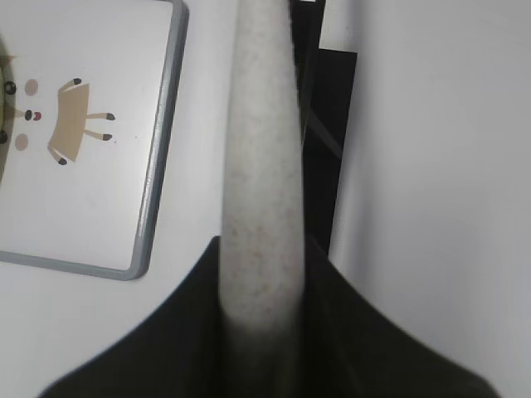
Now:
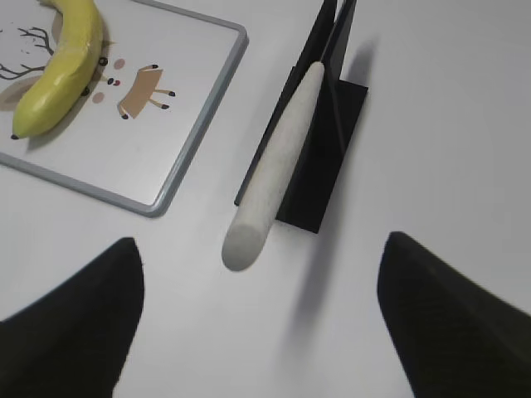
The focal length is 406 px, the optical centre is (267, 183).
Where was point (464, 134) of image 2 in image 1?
[488, 95]
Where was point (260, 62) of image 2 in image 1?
[210, 42]
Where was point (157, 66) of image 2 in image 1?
[80, 80]
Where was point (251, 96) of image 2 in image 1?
[211, 96]
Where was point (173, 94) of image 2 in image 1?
[113, 117]
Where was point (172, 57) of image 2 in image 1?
[96, 62]
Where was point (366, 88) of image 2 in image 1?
[354, 53]
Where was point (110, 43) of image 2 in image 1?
[10, 58]
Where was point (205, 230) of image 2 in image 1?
hidden
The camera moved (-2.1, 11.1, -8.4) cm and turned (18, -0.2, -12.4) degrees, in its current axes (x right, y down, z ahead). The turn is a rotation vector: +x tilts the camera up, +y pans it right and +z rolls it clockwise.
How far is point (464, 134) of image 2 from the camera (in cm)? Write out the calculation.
In image 1: (488, 95)
Lens distortion: small
With the camera's turn undone = (488, 95) rotated by (-18, 0.2, 12.4) degrees = (490, 273)
Disparity in y = 273 - 134 = 139 px
Pixels from centre = 273 - 183 = 90 px
Depth = (focal length * move down - pixels from centre * move ahead) / disparity = (406 * 11.1 - 90 * (-8.4)) / 139 = (4506.6 - (-756)) / 139 = 5262.6 / 139 = 37.9 cm
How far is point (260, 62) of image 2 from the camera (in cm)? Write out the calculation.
In image 1: (210, 42)
Lens distortion: small
With the camera's turn undone = (210, 42) rotated by (-18, 0.2, 12.4) degrees = (231, 166)
Disparity in y = 166 - 62 = 104 px
Pixels from centre = 166 - 183 = -17 px
Depth = (focal length * move down - pixels from centre * move ahead) / disparity = (406 * 11.1 - (-17) * (-8.4)) / 104 = (4506.6 - 142.8) / 104 = 4363.8 / 104 = 42.0 cm
